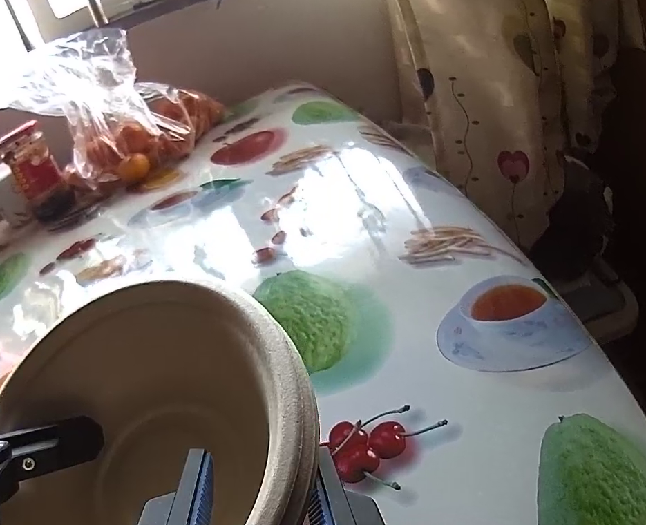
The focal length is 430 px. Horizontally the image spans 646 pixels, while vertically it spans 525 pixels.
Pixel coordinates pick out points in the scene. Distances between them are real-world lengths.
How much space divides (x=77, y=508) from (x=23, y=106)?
1.900 ft

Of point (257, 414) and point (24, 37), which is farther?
point (24, 37)

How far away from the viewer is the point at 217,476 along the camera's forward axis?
13.5 centimetres

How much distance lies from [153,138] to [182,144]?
4.0cm

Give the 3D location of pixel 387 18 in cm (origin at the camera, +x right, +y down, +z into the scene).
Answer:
(13.4, -45.4, 69.0)

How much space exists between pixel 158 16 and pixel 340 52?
0.32m

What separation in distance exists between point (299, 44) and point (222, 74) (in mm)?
146

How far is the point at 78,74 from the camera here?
1.614 feet

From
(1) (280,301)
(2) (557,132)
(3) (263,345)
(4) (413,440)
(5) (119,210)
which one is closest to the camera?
(3) (263,345)

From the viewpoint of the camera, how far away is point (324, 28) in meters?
0.68

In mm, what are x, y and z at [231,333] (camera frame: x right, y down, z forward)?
(-30, 23, 135)

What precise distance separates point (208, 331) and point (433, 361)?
0.396 feet

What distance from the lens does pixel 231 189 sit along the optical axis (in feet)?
1.36

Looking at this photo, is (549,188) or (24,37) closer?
(549,188)

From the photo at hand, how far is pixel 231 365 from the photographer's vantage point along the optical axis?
0.14 m

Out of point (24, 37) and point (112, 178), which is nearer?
point (112, 178)

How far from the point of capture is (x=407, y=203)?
1.069 ft

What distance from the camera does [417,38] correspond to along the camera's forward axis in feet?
1.60

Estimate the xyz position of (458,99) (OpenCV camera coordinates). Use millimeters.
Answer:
(176, -213, 499)

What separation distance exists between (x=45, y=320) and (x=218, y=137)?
35.3 centimetres

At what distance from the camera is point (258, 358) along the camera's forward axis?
12.1cm

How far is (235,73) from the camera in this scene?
689 millimetres

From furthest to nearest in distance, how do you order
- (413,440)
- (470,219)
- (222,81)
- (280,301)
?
(222,81) > (470,219) > (280,301) > (413,440)
